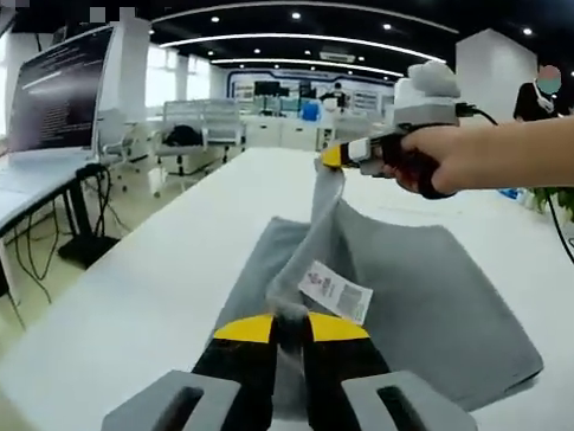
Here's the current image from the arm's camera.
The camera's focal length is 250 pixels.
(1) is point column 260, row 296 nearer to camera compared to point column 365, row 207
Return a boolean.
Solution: True
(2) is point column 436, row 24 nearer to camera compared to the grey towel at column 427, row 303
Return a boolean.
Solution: False
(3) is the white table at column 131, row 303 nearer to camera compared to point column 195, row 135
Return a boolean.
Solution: True
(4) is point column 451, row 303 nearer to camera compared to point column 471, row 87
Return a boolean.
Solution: True
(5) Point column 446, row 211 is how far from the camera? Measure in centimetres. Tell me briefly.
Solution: The depth of point column 446, row 211 is 54.9 cm.
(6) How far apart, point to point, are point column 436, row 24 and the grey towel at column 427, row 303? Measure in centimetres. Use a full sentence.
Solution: Between point column 436, row 24 and the grey towel at column 427, row 303, the distance is 455.9 cm.
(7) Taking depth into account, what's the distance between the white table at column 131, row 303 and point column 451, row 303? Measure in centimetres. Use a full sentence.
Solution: Between the white table at column 131, row 303 and point column 451, row 303, the distance is 38.1 cm.
